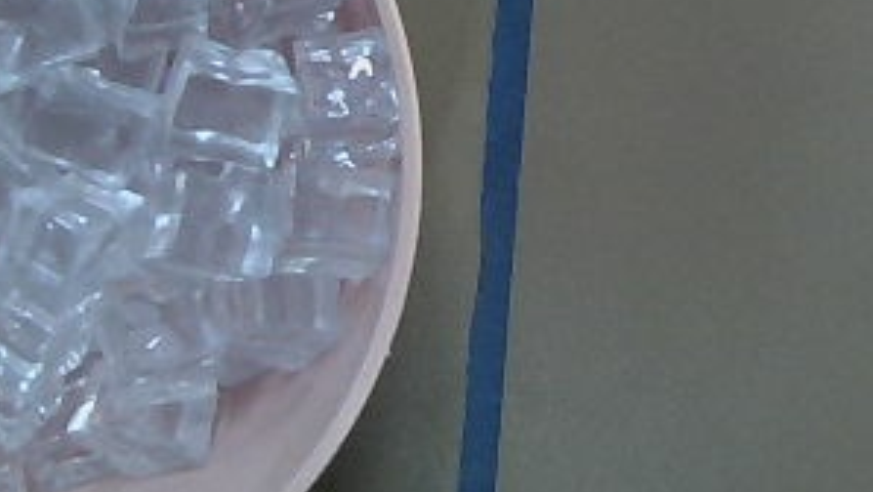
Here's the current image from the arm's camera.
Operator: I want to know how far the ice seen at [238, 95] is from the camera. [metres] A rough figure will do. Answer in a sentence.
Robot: The depth is 0.30 m.
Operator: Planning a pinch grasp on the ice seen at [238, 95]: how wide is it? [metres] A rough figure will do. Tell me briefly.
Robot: 0.03 m or so.
